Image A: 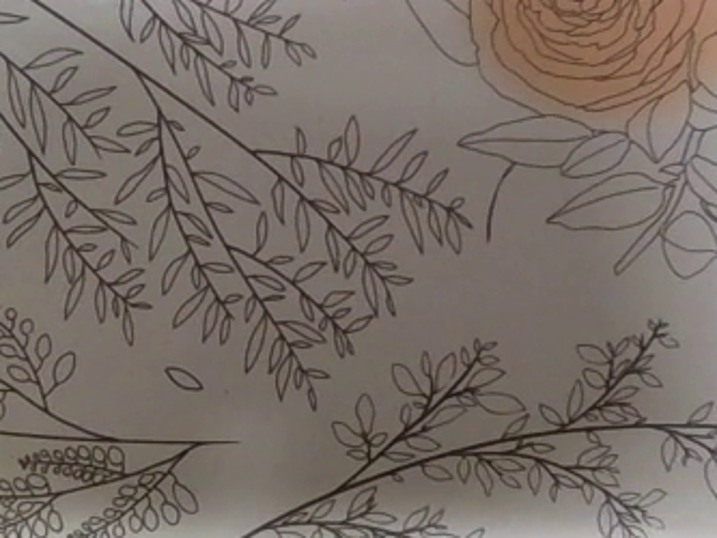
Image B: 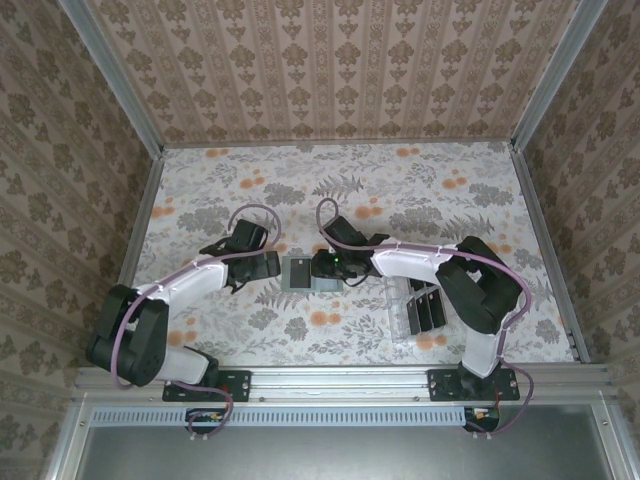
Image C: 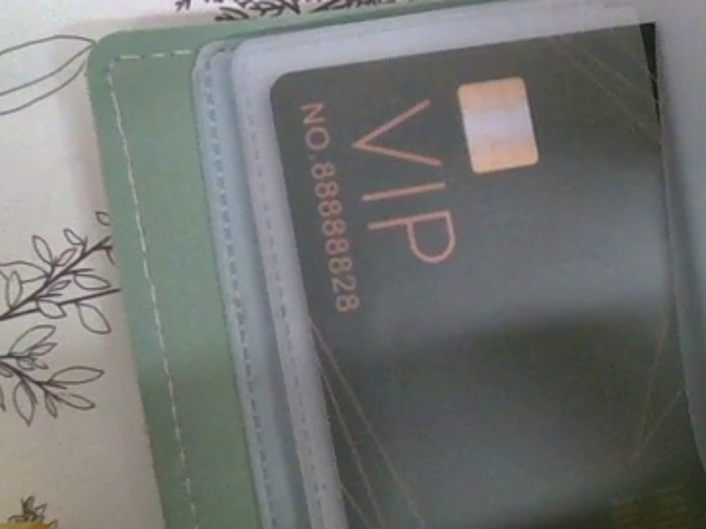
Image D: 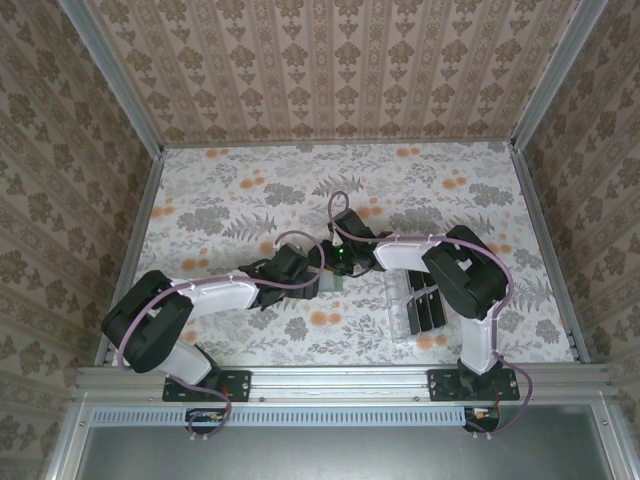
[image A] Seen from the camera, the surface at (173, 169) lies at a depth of 4.8 in.
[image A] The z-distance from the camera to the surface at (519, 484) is 4.9 in.
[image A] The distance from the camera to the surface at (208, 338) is 4.8 in.
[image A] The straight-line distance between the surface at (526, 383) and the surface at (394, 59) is 2.0 in.
